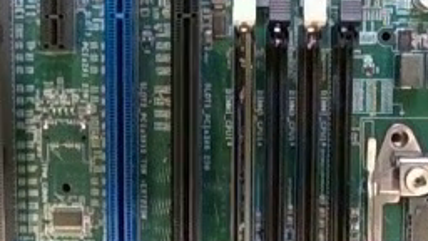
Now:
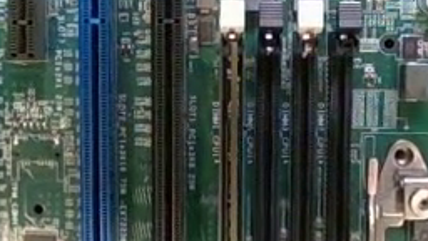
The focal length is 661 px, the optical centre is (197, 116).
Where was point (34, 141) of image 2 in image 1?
[62, 125]
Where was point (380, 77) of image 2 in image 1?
[378, 67]
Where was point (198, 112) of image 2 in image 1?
[212, 99]
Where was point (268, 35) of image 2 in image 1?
[276, 29]
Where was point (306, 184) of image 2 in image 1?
[311, 164]
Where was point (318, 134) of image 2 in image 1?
[321, 119]
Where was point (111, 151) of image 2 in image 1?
[133, 134]
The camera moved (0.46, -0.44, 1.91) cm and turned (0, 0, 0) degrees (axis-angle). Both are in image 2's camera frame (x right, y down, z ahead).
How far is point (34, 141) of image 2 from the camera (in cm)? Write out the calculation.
Same point in image 1: (62, 125)
Lens distortion: small
Corrected for the turn = (62, 125) rotated by (0, 0, 0) degrees = (62, 125)
Disparity in x = 62 - 34 = 28 px
Pixels from centre = 62 - 197 = -135 px
Depth = (focal length × move right - pixels from centre × move ahead) / disparity = (661 × 0.46 - (-135) × 1.91) / 28 = (304.06 - (-257.85)) / 28 = 561.91 / 28 = 20.1 cm
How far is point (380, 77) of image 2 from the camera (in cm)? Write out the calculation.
Same point in image 1: (378, 67)
Lens distortion: small
Corrected for the turn = (378, 67) rotated by (0, 0, 0) degrees = (378, 67)
Disparity in y = 67 - 77 = -10 px
Pixels from centre = 67 - 116 = -49 px
Depth = (focal length × move down - pixels from centre × move ahead) / disparity = (661 × (-0.44) - (-49) × 1.91) / (-10) = (-290.84 - (-93.59)) / (-10) = -197.25 / (-10) = 19.7 cm
